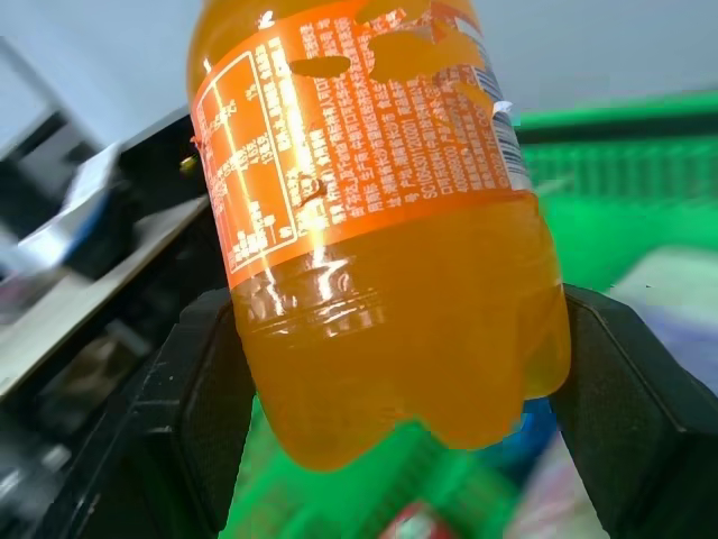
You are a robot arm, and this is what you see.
Query: Tell me which of the spot at pixel 601,167 and the small orange soda bottle at pixel 376,224 sits nearer to the lens.
1) the spot at pixel 601,167
2) the small orange soda bottle at pixel 376,224
Result: 2
Query: depth from camera for the spot at pixel 347,266
1) 7 centimeters
2) 12 centimeters
Result: 1
Query: dist the spot at pixel 601,167 to the small orange soda bottle at pixel 376,224?
1) 53 centimeters
2) 31 centimeters
3) 93 centimeters
4) 18 centimeters
Result: 2
Query: distance from camera to the spot at pixel 250,113?
1) 5 centimeters
2) 11 centimeters
3) 7 centimeters
4) 4 centimeters
Result: 3
